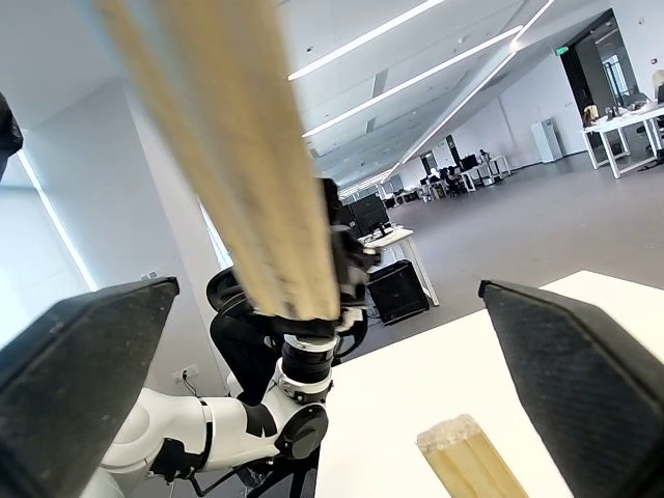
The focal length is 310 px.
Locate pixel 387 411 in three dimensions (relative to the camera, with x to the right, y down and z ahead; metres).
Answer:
(0.106, 0.269, 0.586)

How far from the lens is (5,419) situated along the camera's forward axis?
1.73 inches

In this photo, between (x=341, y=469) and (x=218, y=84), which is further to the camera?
(x=341, y=469)

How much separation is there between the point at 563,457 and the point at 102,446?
0.310 feet

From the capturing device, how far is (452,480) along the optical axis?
6.77 inches

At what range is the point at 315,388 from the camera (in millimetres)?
352

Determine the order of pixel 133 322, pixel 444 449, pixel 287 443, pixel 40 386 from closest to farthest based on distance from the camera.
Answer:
pixel 40 386 → pixel 133 322 → pixel 444 449 → pixel 287 443

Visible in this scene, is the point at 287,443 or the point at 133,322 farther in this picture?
the point at 287,443

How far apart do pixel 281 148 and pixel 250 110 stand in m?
0.01

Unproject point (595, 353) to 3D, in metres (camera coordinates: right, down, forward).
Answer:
(0.047, 0.015, 0.056)

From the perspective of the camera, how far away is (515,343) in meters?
0.08

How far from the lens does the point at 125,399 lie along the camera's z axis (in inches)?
2.81

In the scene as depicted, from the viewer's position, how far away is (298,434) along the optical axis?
348 millimetres

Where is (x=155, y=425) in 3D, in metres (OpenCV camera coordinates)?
(-0.149, 0.134, 0.267)

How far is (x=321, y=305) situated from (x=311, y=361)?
202 mm

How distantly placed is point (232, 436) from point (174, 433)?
0.190 feet

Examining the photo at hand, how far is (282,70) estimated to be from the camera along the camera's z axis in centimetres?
6.9

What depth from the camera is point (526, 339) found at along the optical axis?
75 mm

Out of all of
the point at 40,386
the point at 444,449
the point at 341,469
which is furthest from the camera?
the point at 341,469

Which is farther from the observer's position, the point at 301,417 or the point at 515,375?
the point at 301,417

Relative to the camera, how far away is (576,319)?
6.1 centimetres

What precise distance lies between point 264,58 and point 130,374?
0.08 meters

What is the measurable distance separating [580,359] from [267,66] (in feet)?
0.28
